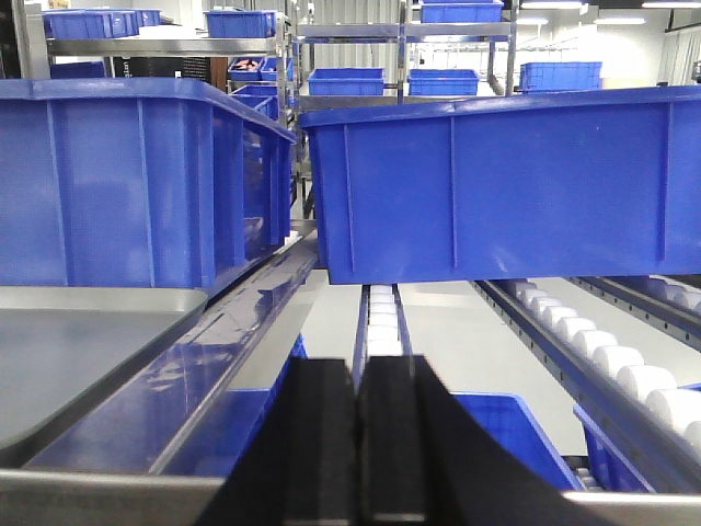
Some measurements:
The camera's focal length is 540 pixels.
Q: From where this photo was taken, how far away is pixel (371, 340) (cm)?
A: Roughly 36.6 centimetres.
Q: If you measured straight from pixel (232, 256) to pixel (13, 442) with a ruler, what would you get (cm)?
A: About 31.4 centimetres.
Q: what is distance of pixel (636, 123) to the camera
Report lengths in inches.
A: Depth: 19.4 inches.
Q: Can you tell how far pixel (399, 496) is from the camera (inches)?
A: Roughly 2.9 inches from the viewpoint.
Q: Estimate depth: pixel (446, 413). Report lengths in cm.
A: 9.1 centimetres.
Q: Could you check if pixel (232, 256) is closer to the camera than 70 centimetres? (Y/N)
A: Y.
